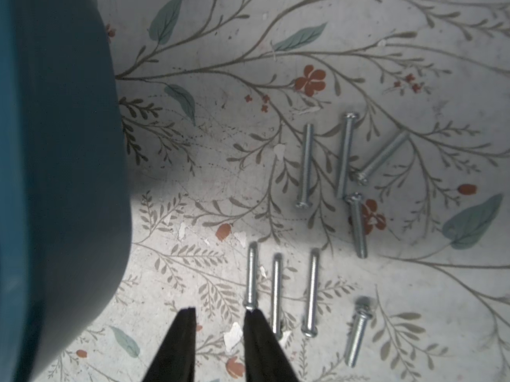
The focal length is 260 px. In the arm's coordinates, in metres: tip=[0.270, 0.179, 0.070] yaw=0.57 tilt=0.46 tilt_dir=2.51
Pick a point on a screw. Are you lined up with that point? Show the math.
Screw: at (309, 331)
Spot straight below the gripper: (244, 261)
Offset right in the image: about 0.038 m
Offset up in the image: about -0.033 m
Image right, in the arm's axes = (cos(yaw), sin(yaw)) = (cos(0.57), sin(0.57)) = (0.842, 0.540)
Image up, in the arm's axes = (-sin(yaw), cos(yaw)) = (-0.540, 0.842)
Move = offset right * image right + offset up * image up = 0.038 * (0.842, 0.540) + (-0.033) * (-0.540, 0.842) = (0.050, -0.007) m
Goal = tip + move = (0.270, 0.179) + (0.050, -0.007) = (0.320, 0.172) m
Distance to move = sqrt(0.050^2 + (-0.007)^2) = 0.050 m
Lined up (within 0.02 m)? 0.050 >= 0.02, so no
